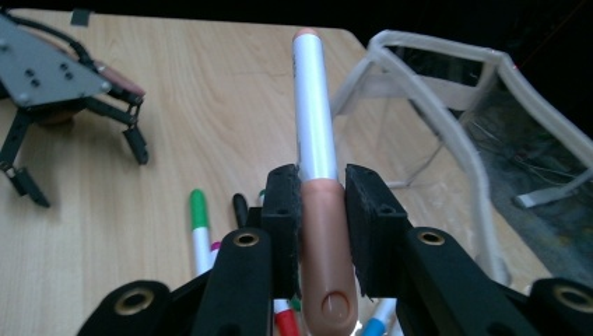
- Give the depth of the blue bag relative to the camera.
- blue bag not found
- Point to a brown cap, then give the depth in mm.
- 326,241, 86mm
